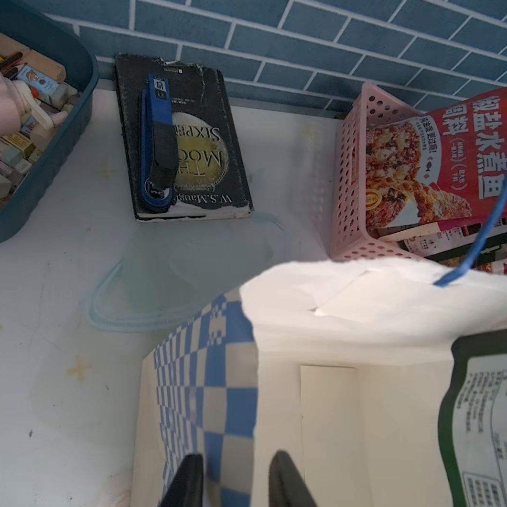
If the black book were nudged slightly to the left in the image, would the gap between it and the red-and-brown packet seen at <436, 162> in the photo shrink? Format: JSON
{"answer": "no"}
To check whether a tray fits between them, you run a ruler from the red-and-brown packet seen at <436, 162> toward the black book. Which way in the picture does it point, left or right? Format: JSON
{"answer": "left"}
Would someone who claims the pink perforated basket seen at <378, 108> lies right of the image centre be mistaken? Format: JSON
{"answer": "no"}
